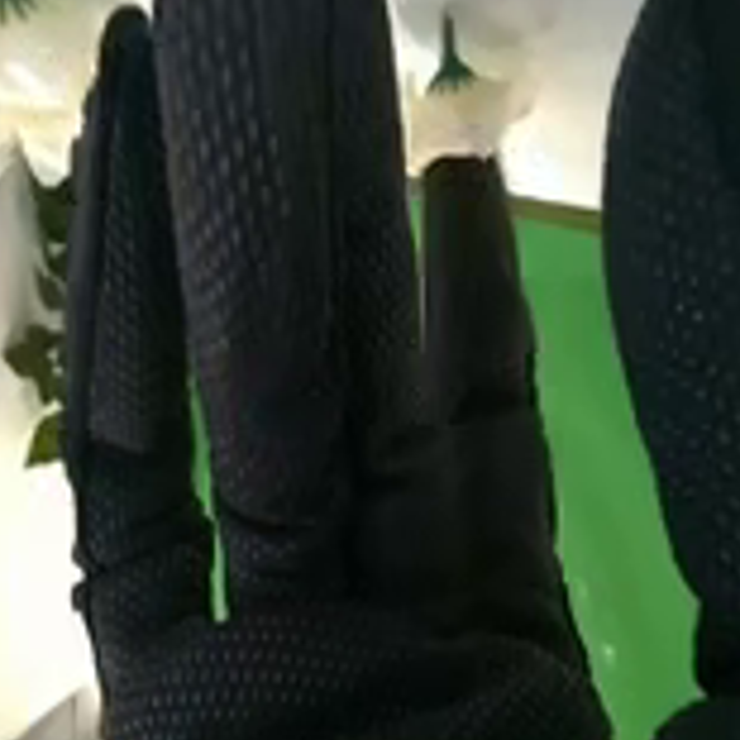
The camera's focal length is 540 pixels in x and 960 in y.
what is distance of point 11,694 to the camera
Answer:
115.2 inches
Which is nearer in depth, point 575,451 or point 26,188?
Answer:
Point 575,451
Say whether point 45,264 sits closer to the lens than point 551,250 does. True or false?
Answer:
False
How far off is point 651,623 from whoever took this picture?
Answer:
43.9 inches
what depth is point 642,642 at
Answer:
44.0 inches
